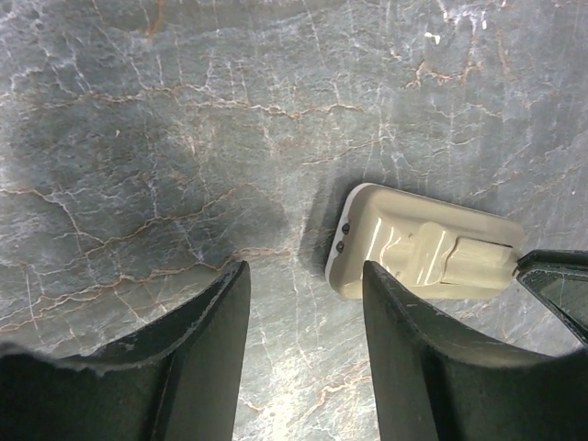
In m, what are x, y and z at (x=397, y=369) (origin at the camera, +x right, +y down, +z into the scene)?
(0.023, 0.034, 0.088)

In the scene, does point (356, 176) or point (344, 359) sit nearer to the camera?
point (356, 176)

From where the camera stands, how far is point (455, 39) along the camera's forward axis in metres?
0.17

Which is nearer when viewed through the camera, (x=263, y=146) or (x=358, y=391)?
(x=263, y=146)

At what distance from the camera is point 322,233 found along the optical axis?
170mm

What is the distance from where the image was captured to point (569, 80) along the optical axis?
0.23 metres

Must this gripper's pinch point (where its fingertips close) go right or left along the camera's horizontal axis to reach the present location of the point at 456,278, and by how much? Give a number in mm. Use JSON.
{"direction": "right", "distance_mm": 75}

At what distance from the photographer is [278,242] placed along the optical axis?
6.28 inches

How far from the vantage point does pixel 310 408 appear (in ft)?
0.66

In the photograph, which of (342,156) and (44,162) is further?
(342,156)

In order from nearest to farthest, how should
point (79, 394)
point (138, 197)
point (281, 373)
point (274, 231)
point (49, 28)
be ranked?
point (79, 394), point (49, 28), point (138, 197), point (274, 231), point (281, 373)

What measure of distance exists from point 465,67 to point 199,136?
0.13m

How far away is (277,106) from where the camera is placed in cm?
14.1

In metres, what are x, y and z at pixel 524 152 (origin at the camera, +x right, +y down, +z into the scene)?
(0.136, -0.040, 0.228)

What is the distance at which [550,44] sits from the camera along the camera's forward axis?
0.21m

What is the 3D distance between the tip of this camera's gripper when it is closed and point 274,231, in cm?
2.0

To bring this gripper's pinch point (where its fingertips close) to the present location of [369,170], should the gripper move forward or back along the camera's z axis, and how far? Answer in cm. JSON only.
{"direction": "forward", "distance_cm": 2.3}

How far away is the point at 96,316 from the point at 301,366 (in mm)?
97

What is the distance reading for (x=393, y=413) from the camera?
9.4 cm

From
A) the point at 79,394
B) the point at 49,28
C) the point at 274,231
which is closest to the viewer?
the point at 79,394

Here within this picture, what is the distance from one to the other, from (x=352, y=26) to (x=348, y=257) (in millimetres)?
88

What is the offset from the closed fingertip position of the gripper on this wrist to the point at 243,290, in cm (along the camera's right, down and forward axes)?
(-2.1, 0.4, -1.7)

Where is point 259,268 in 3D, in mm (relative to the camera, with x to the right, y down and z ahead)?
(-14, 19, 159)

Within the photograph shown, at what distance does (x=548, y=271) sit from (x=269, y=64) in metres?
0.16

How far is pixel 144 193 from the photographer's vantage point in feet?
0.42

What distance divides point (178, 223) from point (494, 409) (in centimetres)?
11.1

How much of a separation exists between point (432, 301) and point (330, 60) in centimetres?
15.1
